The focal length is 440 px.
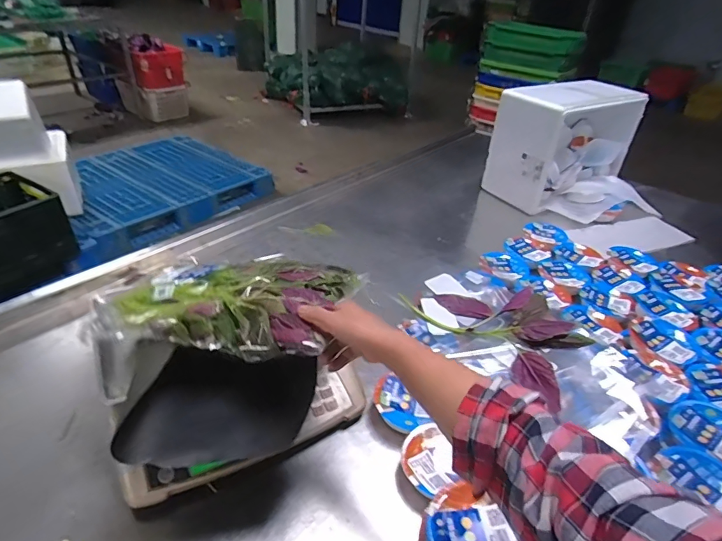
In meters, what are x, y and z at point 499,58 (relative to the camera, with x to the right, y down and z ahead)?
(0.816, -1.249, 2.581)

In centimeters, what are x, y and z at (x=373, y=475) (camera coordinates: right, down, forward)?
(1.8, 29.7, 64.1)

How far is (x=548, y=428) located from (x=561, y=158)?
1.077m

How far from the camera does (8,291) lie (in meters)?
1.768

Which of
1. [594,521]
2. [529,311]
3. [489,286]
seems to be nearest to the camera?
[594,521]

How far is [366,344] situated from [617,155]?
1.181 m

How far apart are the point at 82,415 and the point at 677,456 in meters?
0.858

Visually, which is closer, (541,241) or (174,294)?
(174,294)

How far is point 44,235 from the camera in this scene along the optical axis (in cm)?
185.9

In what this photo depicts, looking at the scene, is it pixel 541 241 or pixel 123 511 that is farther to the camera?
pixel 541 241

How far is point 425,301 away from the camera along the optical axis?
886 mm

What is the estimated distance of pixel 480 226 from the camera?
4.526 ft

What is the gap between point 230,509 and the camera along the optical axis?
22.82 inches

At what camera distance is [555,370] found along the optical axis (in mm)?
716

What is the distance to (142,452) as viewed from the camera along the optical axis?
1.594 ft

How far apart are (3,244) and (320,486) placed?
1784 millimetres

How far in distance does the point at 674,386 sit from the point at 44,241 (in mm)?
2165

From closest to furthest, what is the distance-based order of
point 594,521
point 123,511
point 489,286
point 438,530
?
point 594,521
point 438,530
point 123,511
point 489,286

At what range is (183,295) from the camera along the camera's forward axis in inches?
23.76

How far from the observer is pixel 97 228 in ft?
7.325

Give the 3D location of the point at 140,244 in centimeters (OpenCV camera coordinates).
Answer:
(-117.1, -14.1, 239.9)

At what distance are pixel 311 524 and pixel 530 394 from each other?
0.354m

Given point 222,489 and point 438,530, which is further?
point 222,489
